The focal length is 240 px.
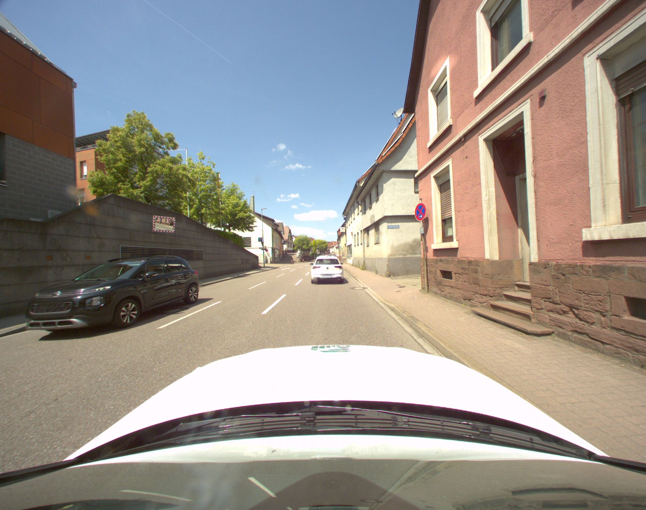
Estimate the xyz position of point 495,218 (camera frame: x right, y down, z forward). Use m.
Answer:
(3.50, -0.73, 5.04)

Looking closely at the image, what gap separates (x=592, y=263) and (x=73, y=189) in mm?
16642

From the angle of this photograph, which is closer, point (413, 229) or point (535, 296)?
point (535, 296)

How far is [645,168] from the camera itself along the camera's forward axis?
3213 millimetres

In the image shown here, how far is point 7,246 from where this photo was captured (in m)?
6.80

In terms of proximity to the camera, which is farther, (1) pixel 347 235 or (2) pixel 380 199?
(1) pixel 347 235

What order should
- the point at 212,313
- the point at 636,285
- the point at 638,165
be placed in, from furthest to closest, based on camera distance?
the point at 212,313
the point at 638,165
the point at 636,285

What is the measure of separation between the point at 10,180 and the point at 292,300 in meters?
10.8

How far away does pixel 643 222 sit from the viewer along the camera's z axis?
2.73 meters

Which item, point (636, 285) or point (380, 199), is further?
point (380, 199)

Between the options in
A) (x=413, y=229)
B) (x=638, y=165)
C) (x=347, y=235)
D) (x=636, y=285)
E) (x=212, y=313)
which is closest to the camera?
(x=636, y=285)

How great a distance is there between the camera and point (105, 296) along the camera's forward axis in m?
5.49

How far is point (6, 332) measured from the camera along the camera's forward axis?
544 centimetres

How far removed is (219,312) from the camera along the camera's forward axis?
21.4ft

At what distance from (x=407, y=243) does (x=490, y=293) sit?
8.51 metres

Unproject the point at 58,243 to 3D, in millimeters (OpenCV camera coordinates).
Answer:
(-9038, -338, 8130)

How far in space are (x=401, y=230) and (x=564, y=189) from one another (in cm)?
999

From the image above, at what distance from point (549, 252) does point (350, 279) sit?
11466 millimetres

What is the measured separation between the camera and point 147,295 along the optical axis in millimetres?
6203

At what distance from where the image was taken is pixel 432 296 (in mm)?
7551

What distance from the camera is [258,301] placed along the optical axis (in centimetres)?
795

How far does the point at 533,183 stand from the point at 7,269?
12754 mm

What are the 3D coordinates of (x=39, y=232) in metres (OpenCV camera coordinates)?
(-9.05, -0.64, 7.59)
